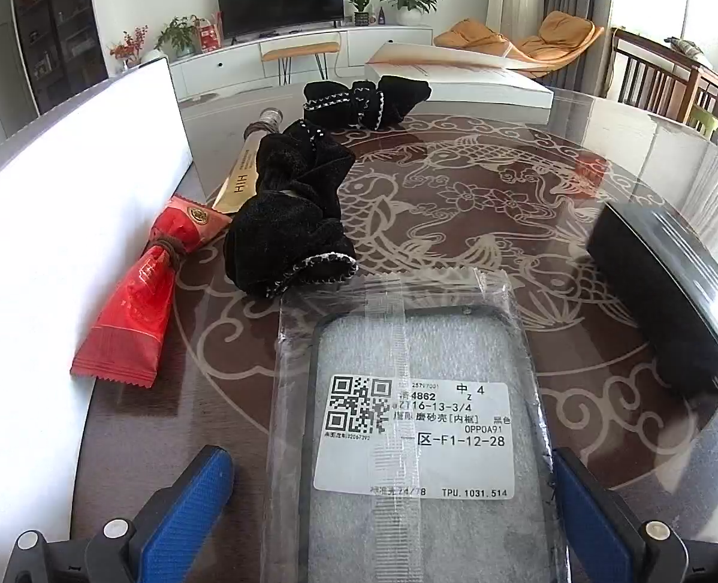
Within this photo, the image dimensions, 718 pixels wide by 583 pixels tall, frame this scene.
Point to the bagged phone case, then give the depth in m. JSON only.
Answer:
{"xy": [410, 470], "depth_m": 0.094}

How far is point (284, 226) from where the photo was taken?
13.5cm

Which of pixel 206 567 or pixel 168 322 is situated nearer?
pixel 206 567

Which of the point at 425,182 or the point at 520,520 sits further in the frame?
the point at 425,182

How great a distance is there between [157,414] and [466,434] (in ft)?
0.37

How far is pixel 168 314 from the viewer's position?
5.88 inches

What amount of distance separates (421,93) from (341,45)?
247.1 centimetres

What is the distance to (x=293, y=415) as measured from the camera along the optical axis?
0.11 meters

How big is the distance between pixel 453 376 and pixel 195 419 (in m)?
0.09

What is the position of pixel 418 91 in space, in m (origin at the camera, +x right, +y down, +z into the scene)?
(0.046, -0.170, 0.278)

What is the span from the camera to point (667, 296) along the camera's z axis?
4.52 inches

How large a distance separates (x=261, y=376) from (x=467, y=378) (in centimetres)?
7.5

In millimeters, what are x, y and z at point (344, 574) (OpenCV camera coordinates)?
(-5, 74, 76)

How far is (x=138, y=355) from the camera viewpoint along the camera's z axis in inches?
4.88

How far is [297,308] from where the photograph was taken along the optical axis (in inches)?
5.68

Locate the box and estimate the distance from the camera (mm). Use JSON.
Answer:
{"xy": [668, 290], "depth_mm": 114}

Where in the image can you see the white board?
[3,320]

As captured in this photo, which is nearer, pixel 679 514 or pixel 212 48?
pixel 679 514

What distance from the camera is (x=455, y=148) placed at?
263mm

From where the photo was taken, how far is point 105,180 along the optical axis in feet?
0.51
